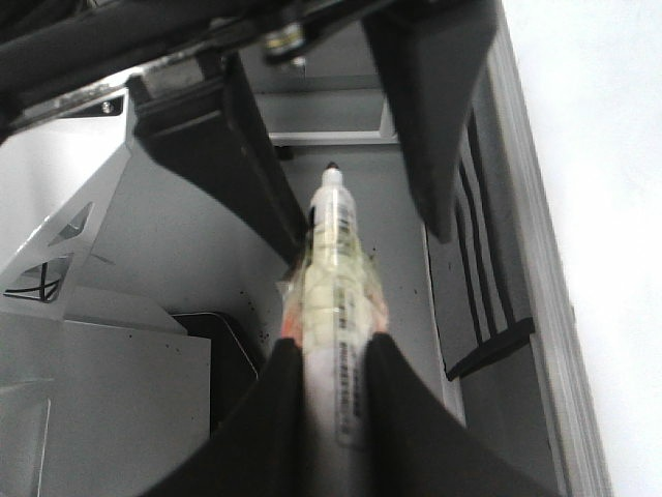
depth check: point 517,310 beyond point 445,182?
Answer:
Yes.
Say the depth of point 215,85. Tell me briefly.
Answer:
Looks like 10.3 cm.
Estimate depth: point 31,164. Tell me briefly.
Answer:
Roughly 43.5 cm from the viewpoint.
What's the range from the camera to point 318,382? Tell me briefly.
Answer:
It's 9.7 cm away.
Which of the two, point 343,439 or point 411,209, is further from the camera? Tell me briefly.
Answer:
The more distant is point 411,209.
Point 318,382 to point 445,182, how far? Tell me briefly.
Answer:
About 6.5 cm apart.
